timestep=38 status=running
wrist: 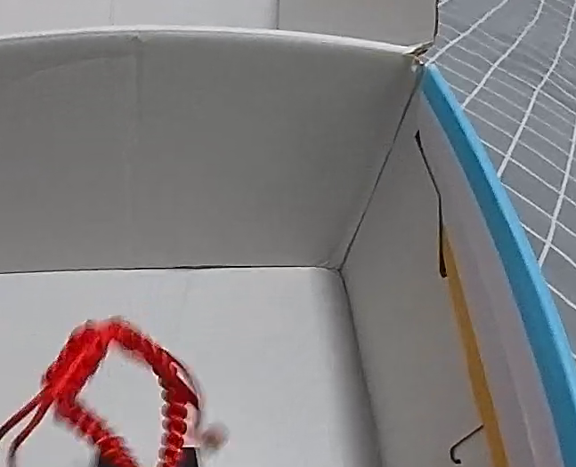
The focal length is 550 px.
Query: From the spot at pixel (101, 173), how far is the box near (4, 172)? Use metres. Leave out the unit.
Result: 0.037
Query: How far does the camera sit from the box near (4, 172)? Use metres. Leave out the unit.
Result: 0.181
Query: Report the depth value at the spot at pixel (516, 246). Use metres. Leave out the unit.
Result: 0.132
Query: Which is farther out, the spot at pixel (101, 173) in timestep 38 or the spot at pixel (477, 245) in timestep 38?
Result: spot at pixel (101, 173) in timestep 38
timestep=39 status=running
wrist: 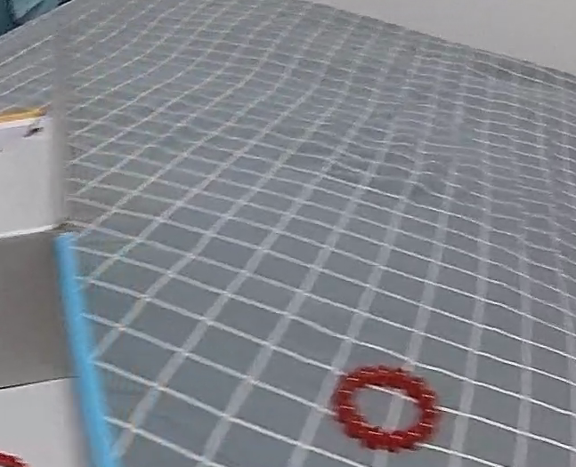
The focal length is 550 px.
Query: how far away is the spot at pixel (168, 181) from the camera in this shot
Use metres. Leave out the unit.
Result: 0.576
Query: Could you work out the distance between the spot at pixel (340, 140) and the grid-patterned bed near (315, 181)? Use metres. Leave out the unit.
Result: 0.130
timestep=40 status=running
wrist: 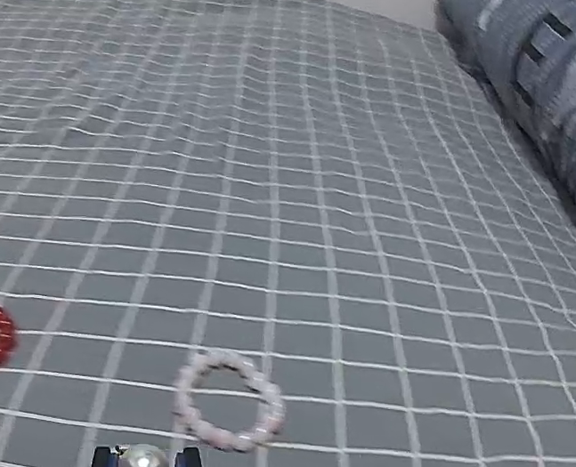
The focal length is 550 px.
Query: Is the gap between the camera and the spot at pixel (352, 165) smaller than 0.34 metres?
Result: nope
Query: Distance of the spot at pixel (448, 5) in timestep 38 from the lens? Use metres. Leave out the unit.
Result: 0.621
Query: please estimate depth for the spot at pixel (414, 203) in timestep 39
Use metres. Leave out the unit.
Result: 0.623
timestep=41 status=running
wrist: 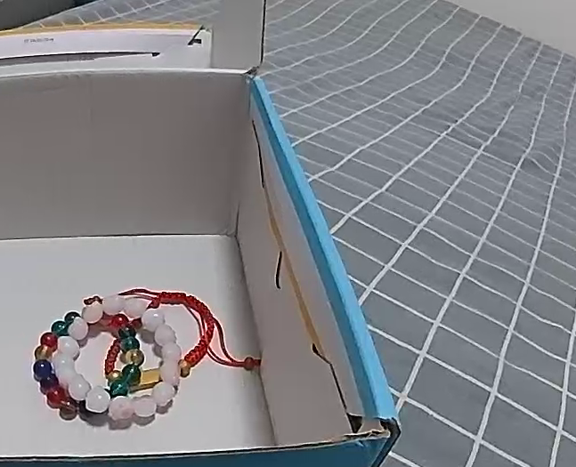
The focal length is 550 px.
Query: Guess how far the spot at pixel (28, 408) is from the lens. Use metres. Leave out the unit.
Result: 0.243
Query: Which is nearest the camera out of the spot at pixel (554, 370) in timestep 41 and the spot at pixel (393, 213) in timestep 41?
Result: spot at pixel (554, 370) in timestep 41
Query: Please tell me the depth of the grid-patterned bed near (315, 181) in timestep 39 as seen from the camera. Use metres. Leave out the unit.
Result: 0.624
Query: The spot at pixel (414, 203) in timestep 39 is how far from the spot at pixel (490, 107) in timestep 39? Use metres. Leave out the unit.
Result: 0.411
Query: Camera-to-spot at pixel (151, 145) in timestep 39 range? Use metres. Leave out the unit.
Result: 0.647
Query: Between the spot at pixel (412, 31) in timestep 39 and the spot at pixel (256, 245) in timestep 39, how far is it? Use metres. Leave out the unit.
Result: 0.810
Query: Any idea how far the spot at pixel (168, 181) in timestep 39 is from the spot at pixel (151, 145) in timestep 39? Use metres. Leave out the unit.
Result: 0.095
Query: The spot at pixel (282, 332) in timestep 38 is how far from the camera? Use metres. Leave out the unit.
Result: 0.235
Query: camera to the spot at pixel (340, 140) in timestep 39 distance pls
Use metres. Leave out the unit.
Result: 0.730
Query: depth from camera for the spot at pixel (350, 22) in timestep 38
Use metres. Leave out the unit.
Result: 0.246
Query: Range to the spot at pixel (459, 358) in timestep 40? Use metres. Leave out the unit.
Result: 0.405
